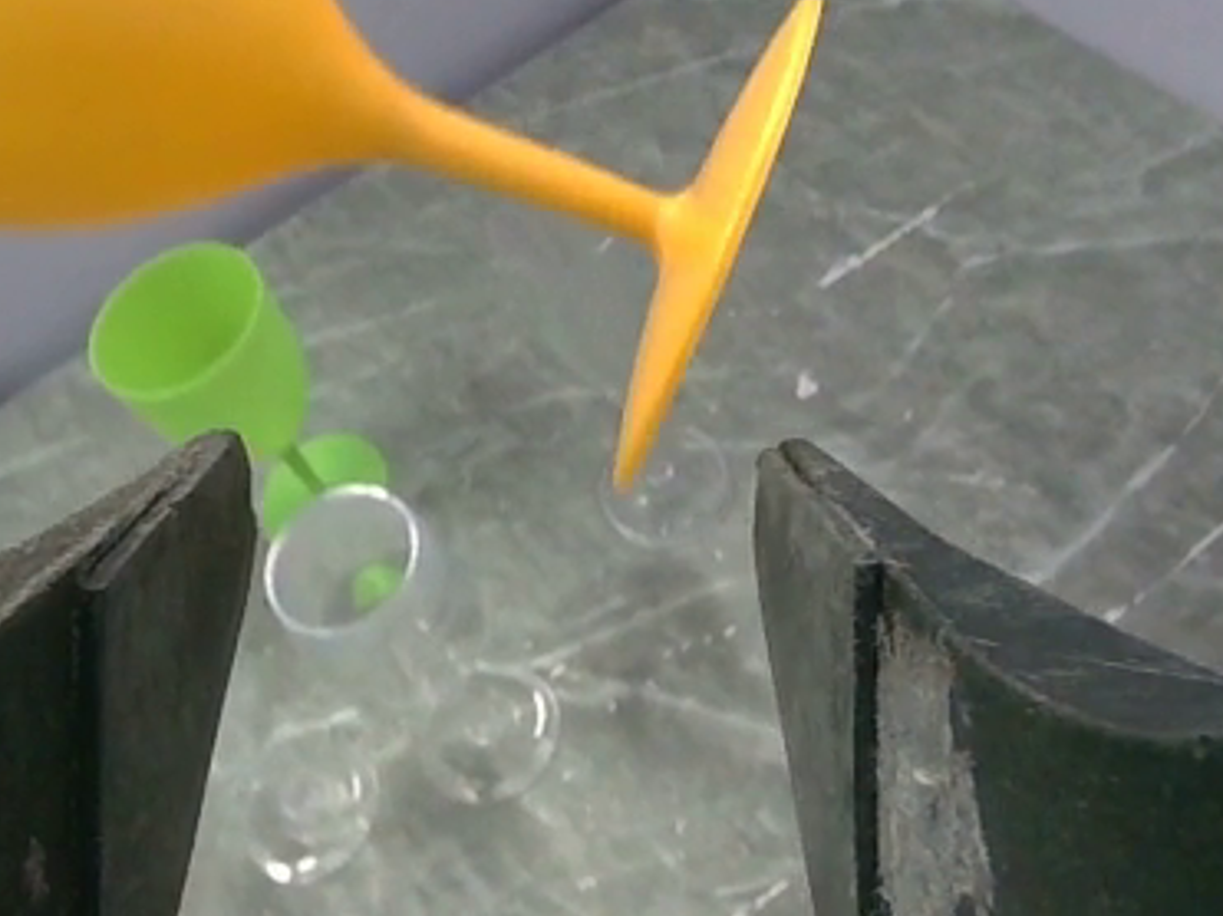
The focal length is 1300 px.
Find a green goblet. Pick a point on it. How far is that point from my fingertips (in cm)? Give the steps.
Where the fingertips would meet: at (525, 453), depth: about 14.9 cm
Green goblet: at (173, 317), depth: about 61.4 cm
Ahead = object depth - fingertip depth = 61.4 - 14.9 = 46.5 cm
Right of the fingertips: about -17.7 cm
Down from the fingertips: about -1.2 cm
Total distance = sqrt(ahead^2 + right^2 + down^2) = sqrt(46.5^2 + (-17.7)^2 + (-1.2)^2) = 49.8 cm
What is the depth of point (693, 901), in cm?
52.8
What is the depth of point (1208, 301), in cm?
63.0
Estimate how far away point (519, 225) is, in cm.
78.1
